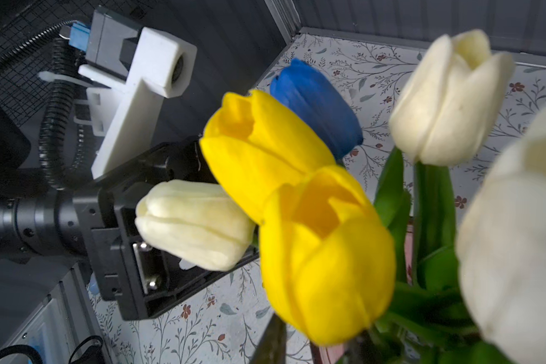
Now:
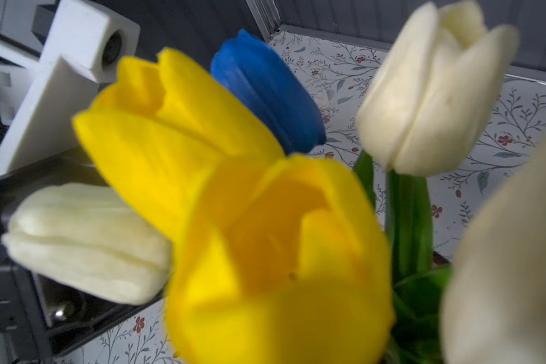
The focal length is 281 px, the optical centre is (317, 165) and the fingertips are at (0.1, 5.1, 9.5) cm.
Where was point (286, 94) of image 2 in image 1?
[333, 107]
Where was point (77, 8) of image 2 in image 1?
[154, 38]
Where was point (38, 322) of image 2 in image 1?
[138, 289]
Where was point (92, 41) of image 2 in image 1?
[165, 65]
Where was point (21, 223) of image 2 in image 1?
[149, 208]
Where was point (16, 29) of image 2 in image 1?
[108, 59]
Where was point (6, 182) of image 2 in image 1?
[106, 181]
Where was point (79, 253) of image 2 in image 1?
[189, 230]
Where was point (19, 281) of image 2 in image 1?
[125, 257]
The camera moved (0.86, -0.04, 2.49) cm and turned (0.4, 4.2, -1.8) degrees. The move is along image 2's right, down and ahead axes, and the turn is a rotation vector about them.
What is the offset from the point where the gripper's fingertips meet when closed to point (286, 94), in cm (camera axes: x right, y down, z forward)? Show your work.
In image 1: (333, 107)
Lens distortion: small
Corrected for the turn = (333, 107) rotated by (-0.4, -4.2, 1.8) degrees = (314, 109)
Disparity in x = 314 - 286 = 28 px
Pixels from centre = 314 - 317 = -3 px
Depth = (focal length * move right - pixels from centre * move ahead) / disparity = (281 * 0.86 - (-3) * 2.49) / 28 = (241.66 - (-7.47)) / 28 = 249.13 / 28 = 8.9 cm
Right of the camera = (x - centre x) * depth / focal length = (286 - 317) * 8.9 / 281 = -1.0 cm
Down from the camera = (y - centre y) * depth / focal length = (94 - 165) * 8.9 / 281 = -2.2 cm
From the fingertips = (right, down, depth) - fingertips = (-1.0, -2.2, 8.9) - (0.1, 5.1, 9.5) = (-1.1, -7.3, -0.6) cm
Would closing now pinch that exact spot? no
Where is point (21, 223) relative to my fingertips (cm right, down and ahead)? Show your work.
In image 1: (149, 208)
Lens distortion: small
Corrected for the turn = (149, 208) rotated by (-0.4, -4.2, 1.8) degrees = (118, 206)
Disparity in x = 118 - 21 = 97 px
Pixels from centre = 118 - 317 = -199 px
Depth = (focal length * move right - pixels from centre * move ahead) / disparity = (281 * 0.86 - (-199) * 2.49) / 97 = (241.66 - (-495.51)) / 97 = 737.17 / 97 = 7.6 cm
Right of the camera = (x - centre x) * depth / focal length = (21 - 317) * 7.6 / 281 = -8.0 cm
Down from the camera = (y - centre y) * depth / focal length = (223 - 165) * 7.6 / 281 = 1.6 cm
From the fingertips = (right, down, depth) - fingertips = (-8.0, 1.6, 7.6) - (0.1, 5.1, 9.5) = (-8.1, -3.5, -1.9) cm
Would closing now pinch that exact spot? no
